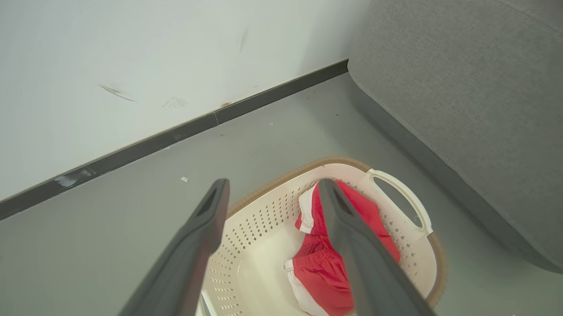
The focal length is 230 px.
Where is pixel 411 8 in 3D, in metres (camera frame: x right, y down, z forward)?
(0.200, -0.230, 0.334)

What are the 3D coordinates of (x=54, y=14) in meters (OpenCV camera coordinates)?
(-0.299, -0.190, 0.270)

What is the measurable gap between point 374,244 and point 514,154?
0.358 metres

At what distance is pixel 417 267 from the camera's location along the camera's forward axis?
0.301m

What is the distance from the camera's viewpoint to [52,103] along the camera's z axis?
1.139 ft

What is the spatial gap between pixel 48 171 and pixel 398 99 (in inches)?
27.37

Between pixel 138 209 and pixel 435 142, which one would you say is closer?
pixel 435 142

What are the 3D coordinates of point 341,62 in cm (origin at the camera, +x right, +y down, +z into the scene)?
(17.2, -27.7, 64.5)

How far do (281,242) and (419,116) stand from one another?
0.331 metres

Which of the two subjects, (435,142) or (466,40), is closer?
(466,40)

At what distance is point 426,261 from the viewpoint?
28.7 cm

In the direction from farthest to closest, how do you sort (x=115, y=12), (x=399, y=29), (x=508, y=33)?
1. (x=399, y=29)
2. (x=115, y=12)
3. (x=508, y=33)

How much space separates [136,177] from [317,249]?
1.360 feet

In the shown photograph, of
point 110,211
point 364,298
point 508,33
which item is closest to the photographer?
point 364,298

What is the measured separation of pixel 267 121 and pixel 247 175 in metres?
0.164

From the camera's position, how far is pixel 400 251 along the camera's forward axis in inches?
13.14

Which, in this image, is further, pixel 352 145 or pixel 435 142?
pixel 352 145

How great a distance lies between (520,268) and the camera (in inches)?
16.02

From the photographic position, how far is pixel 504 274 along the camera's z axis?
0.401 m

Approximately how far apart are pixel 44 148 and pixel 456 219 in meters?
0.811

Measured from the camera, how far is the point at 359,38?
0.440 m

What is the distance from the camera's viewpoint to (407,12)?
1.113 ft

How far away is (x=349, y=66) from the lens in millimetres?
498
